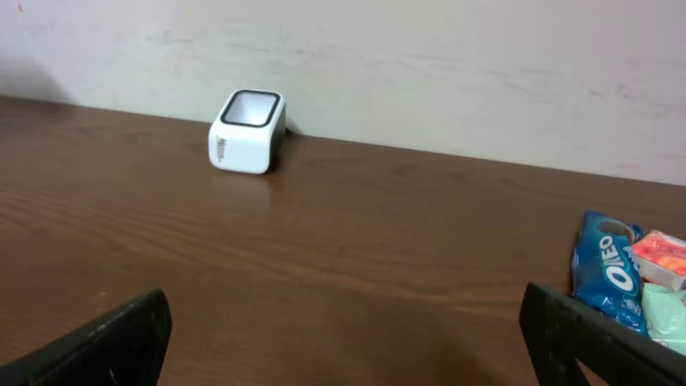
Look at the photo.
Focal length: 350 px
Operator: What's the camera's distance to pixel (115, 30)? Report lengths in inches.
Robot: 22.3 in
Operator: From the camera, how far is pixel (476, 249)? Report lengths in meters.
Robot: 0.390 m
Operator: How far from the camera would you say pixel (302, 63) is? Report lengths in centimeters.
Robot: 56.1 cm
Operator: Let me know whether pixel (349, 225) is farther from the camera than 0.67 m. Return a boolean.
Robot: False
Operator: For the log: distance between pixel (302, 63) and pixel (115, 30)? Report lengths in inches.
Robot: 12.4 in
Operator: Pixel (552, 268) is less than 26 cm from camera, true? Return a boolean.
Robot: False
